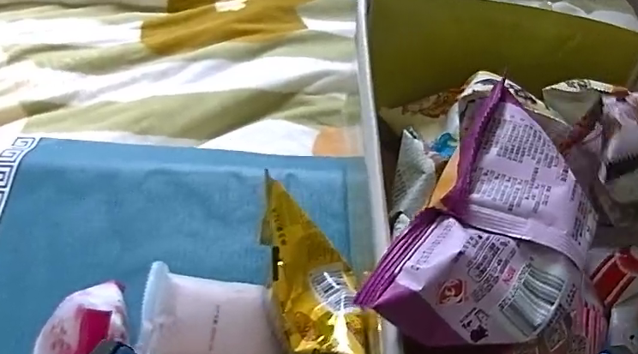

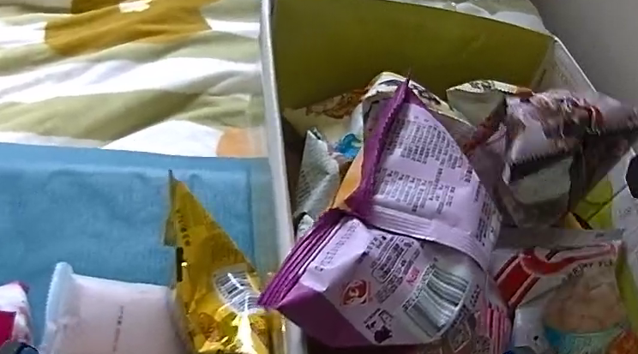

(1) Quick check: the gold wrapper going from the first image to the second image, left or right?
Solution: Left
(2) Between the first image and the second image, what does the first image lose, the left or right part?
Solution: Right
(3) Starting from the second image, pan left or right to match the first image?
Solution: Left
